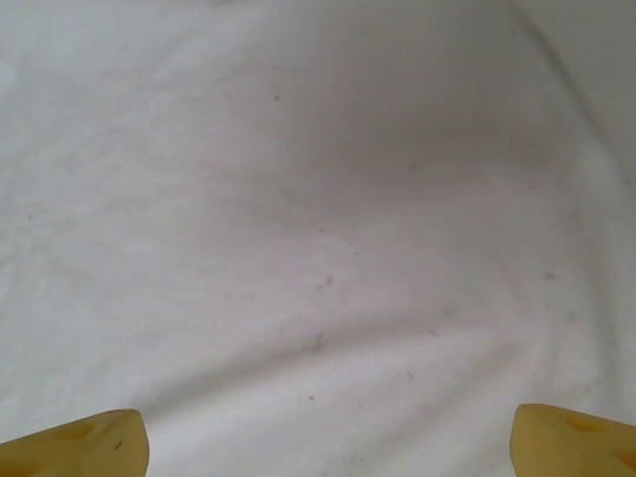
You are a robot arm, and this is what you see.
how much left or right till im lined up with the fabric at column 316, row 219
0.3 centimeters to the left.

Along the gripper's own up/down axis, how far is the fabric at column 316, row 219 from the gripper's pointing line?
0.6 centimeters up.

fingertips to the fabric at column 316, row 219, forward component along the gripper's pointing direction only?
10.4 centimeters.

